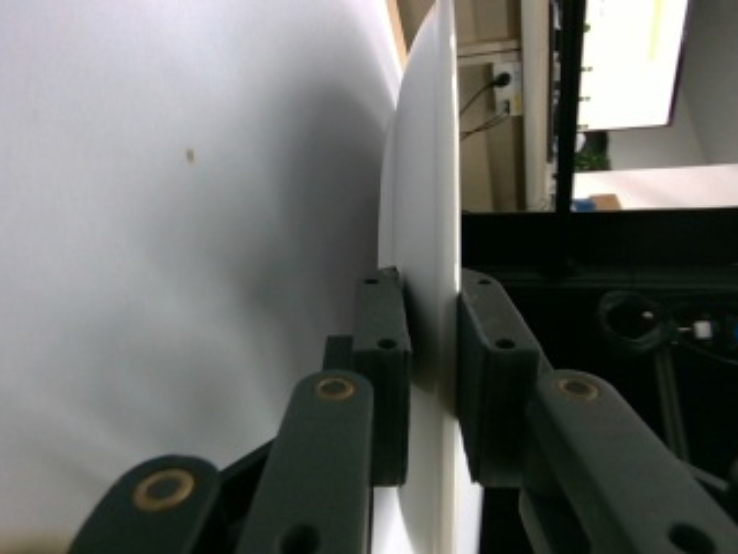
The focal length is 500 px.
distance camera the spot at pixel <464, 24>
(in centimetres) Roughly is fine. 121 cm
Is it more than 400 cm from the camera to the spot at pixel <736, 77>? No
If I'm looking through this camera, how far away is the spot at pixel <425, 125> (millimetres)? 106 mm
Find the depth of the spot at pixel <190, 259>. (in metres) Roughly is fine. 0.11 m
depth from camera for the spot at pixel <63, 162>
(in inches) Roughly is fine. 3 in
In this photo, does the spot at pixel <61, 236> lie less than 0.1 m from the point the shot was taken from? Yes
